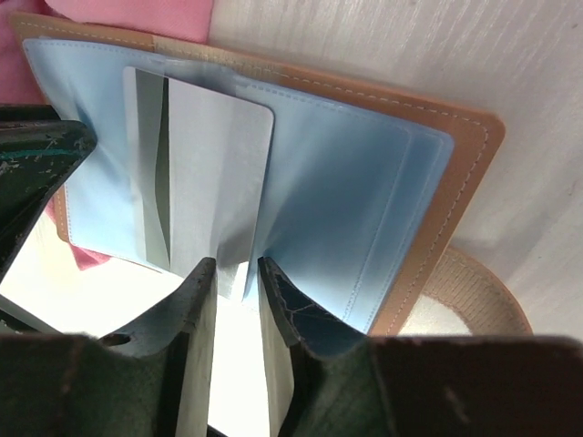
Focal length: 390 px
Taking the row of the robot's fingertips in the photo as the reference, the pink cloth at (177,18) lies above it.
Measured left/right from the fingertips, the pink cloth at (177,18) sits 17 mm to the left.
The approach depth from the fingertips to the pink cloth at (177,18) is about 39 mm.
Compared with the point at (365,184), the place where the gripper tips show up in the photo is lower.
